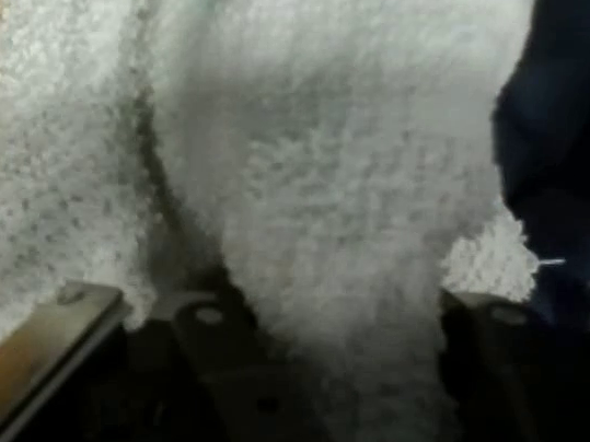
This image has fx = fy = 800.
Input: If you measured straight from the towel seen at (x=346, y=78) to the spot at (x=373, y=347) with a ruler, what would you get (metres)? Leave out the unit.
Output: 0.046
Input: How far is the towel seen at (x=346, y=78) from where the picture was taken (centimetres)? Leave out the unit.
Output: 14.1
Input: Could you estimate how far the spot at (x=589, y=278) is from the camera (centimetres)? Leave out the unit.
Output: 30.6
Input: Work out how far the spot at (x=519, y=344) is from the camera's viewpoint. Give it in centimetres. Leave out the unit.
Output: 12.4
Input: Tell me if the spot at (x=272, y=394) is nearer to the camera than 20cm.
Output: yes
